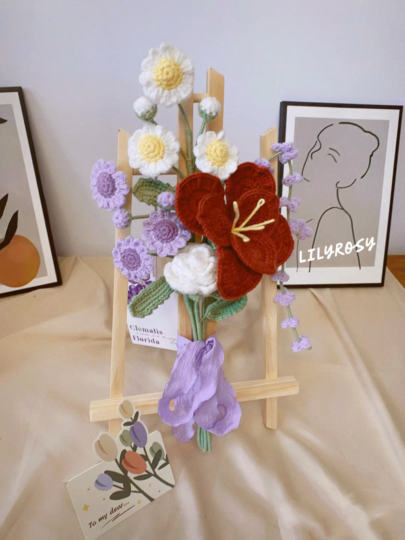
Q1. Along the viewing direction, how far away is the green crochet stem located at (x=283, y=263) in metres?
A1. about 0.530 m

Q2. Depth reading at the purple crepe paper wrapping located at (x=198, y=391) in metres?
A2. about 0.524 m

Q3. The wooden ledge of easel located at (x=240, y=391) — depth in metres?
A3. about 0.566 m

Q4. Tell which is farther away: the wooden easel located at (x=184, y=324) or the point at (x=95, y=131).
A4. the point at (x=95, y=131)

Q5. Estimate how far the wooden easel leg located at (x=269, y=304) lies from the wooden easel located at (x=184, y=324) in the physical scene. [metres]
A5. about 0.092 m

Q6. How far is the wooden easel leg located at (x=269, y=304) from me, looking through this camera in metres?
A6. about 0.570 m

